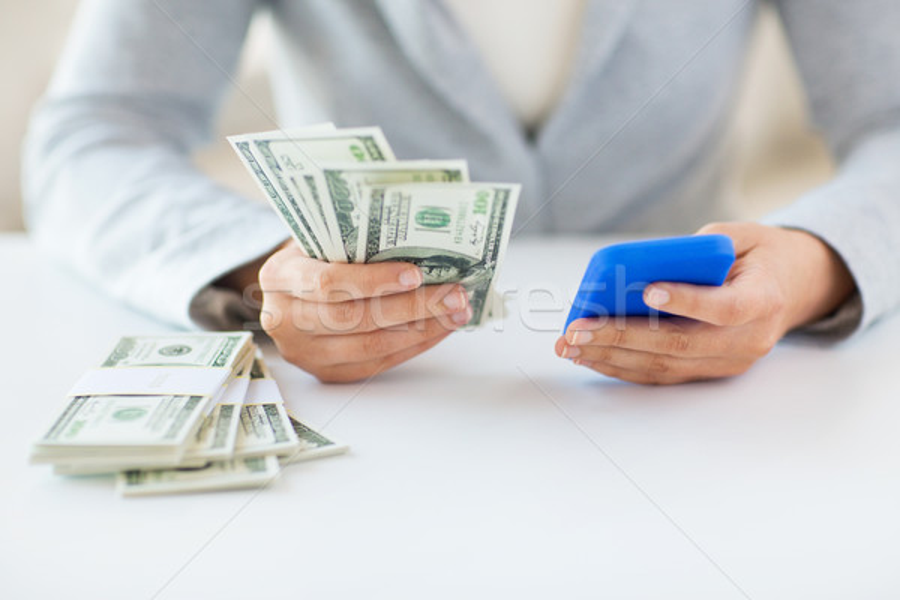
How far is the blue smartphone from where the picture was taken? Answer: ~604 mm.
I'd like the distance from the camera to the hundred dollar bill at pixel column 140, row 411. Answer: ~566 mm.
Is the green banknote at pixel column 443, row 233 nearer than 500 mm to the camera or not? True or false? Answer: False.
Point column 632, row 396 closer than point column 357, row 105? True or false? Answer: True.
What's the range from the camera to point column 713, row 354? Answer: ~641 mm.
